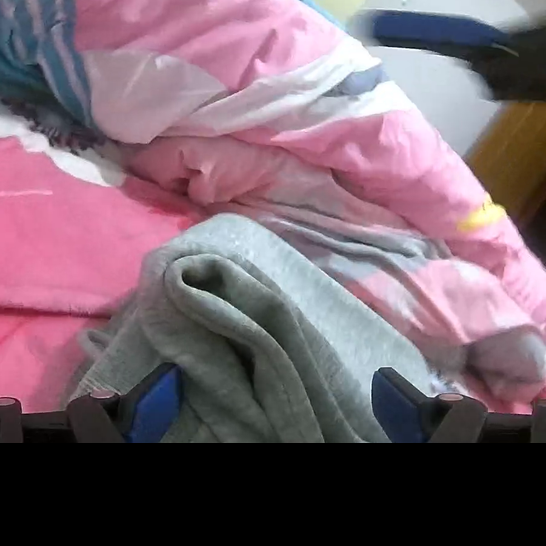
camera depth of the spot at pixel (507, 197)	2.513 m
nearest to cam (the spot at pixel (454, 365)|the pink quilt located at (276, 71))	The pink quilt located at (276, 71)
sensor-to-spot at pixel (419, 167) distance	0.548 m
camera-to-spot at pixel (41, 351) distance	0.181 m
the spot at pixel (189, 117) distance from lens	0.427 m
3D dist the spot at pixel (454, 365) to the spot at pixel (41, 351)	0.605 m
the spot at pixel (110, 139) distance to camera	0.496 m
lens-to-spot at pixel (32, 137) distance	0.382 m
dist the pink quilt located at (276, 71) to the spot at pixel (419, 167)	0.227 m
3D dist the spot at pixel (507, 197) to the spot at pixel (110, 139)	2.588 m
